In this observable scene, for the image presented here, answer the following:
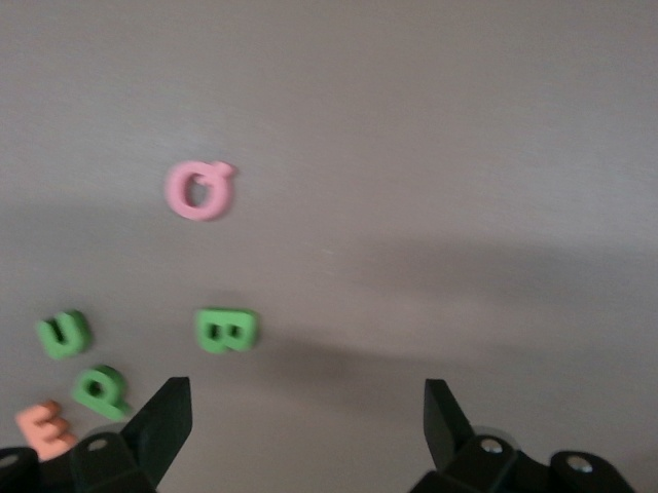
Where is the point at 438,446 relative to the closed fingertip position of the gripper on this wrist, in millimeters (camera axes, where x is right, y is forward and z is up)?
(45, -34, -2)

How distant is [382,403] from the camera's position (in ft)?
0.769

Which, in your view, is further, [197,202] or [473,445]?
[197,202]

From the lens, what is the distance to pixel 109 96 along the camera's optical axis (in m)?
0.223

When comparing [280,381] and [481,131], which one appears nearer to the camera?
[481,131]

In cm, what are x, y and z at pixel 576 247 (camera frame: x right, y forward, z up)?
(13.5, 21.9, 0.2)

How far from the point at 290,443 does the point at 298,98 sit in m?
0.202

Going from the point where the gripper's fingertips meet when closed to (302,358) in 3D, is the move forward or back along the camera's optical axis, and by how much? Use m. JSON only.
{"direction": "forward", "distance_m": 0.070}

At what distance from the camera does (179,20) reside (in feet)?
0.711

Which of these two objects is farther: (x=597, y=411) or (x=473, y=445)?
(x=597, y=411)

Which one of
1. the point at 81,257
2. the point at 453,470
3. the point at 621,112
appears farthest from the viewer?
the point at 81,257

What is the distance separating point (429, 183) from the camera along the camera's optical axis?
219mm

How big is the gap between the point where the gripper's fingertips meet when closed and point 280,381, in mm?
76

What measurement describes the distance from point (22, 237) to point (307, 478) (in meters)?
0.224

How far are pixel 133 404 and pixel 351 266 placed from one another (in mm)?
159

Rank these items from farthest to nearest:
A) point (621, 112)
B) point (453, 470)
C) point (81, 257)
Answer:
point (81, 257) > point (621, 112) > point (453, 470)

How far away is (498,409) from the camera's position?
9.12 inches

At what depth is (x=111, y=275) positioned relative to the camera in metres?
0.235

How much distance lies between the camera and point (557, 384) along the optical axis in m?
0.228

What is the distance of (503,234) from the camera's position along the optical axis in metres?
0.220

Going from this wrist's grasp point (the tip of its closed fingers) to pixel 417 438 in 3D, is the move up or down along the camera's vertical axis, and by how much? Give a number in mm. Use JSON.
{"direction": "down", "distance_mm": 49}

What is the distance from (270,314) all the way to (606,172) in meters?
0.202

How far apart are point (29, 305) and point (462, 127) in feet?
0.899

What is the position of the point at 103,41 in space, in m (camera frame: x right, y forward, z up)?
(-0.128, 0.220, 0.117)

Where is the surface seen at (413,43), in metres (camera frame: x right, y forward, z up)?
(0.044, 0.212, 0.111)

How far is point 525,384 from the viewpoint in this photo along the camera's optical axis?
22.9 cm

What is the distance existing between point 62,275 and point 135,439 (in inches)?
6.52
